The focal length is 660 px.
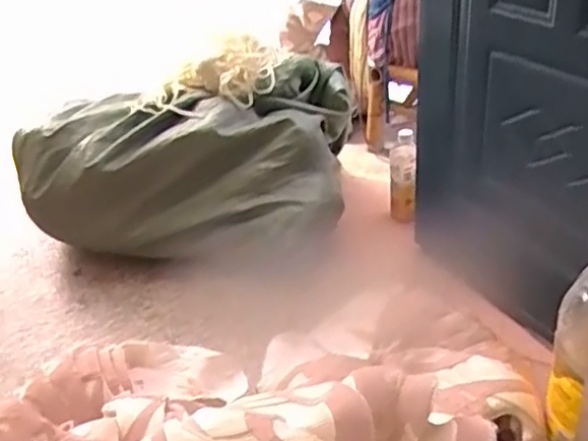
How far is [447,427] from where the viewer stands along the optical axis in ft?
2.203

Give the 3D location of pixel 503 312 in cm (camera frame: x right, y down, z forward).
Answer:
(36.5, 16.1, 117.2)

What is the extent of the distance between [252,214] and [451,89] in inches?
18.02

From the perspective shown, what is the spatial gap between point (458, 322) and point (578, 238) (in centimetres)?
21.1

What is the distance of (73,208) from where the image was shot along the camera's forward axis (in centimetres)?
135.3

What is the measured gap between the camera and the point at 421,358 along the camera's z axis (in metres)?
0.930

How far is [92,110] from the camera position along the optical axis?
4.656 ft

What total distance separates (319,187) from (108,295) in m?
0.483

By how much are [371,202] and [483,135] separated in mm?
503

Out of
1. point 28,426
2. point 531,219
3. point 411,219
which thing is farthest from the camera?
point 411,219

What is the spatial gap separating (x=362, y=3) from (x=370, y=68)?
164 mm

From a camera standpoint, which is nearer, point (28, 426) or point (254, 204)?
point (28, 426)

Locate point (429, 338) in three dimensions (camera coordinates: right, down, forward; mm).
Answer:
(196, 172, 970)

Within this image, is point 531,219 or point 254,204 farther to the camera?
point 254,204

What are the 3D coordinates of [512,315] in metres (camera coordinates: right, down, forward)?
(0.381, 0.166, 1.172)

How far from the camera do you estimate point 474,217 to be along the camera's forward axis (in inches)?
47.94

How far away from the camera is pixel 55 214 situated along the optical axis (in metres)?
1.369

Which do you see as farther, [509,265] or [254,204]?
[254,204]

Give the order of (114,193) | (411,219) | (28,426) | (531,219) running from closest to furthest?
(28,426) → (531,219) → (114,193) → (411,219)

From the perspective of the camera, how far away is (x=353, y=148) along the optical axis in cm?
181.6

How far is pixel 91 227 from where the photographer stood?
1346mm

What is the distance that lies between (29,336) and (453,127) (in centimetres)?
87.1

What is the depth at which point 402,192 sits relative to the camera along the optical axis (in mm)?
1440
